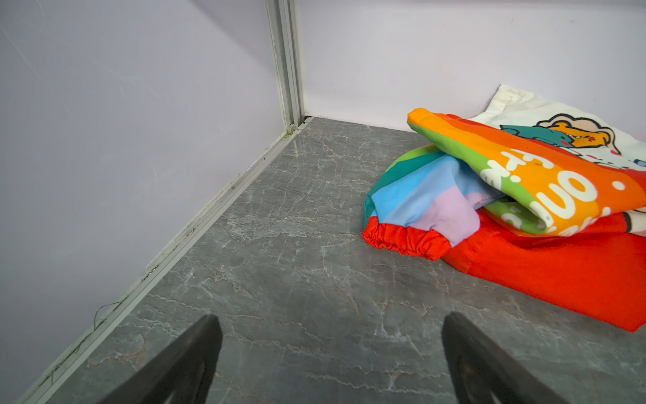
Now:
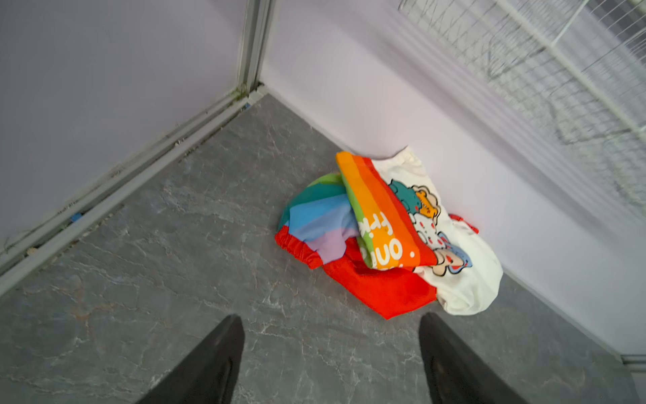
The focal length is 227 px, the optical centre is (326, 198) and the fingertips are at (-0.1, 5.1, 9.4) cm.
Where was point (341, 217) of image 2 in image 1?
[449, 175]
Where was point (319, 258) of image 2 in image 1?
[442, 238]
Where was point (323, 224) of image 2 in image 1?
[427, 190]
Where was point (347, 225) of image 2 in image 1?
[465, 187]
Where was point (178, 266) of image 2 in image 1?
[249, 303]
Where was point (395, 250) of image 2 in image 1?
[578, 188]
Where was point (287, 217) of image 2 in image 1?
[371, 207]
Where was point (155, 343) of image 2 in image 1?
out of view
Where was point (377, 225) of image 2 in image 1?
[517, 163]
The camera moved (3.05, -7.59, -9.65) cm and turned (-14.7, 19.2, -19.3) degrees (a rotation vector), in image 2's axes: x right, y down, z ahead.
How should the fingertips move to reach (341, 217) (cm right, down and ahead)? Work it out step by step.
In image 1: (449, 175)
Lens distortion: small
Without the rotation = (449, 175) rotated by (14.7, -19.2, 19.3) degrees = (376, 148)
Parallax in y = 148 - 217 = -69 px
Pixels from centre = 148 - 198 = -50 px
Depth = (focal length × move down - pixels from centre × move ahead) / parallax = (227 × (-7.59) - (-50) × (-9.65)) / (-69) = (-1722.93 - 482.5) / (-69) = -2205.43 / (-69) = 32.0 cm
Right of the camera ≈ 2.0 cm
Down from the camera ≈ 2.5 cm
Offset = (right, down, depth) - fingertips = (2.0, 2.5, 32.0) - (-0.1, 5.1, 9.4) = (2.1, -2.6, 22.6) cm
Between the fingers? no
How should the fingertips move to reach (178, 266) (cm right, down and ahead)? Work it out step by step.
In image 1: (249, 303)
Lens distortion: small
Without the rotation = (249, 303) rotated by (14.7, -19.2, 19.3) degrees = (133, 205)
Parallax in y = 205 - 266 = -61 px
Pixels from centre = 205 - 198 = 7 px
Depth = (focal length × move down - pixels from centre × move ahead) / parallax = (227 × (-7.59) - 7 × (-9.65)) / (-61) = (-1722.93 - (-67.55)) / (-61) = -1655.38 / (-61) = 27.1 cm
Right of the camera ≈ -17.9 cm
Down from the camera ≈ 7.6 cm
Offset = (right, down, depth) - fingertips = (-17.9, 7.6, 27.1) - (-0.1, 5.1, 9.4) = (-17.8, 2.5, 17.7) cm
Between the fingers? no
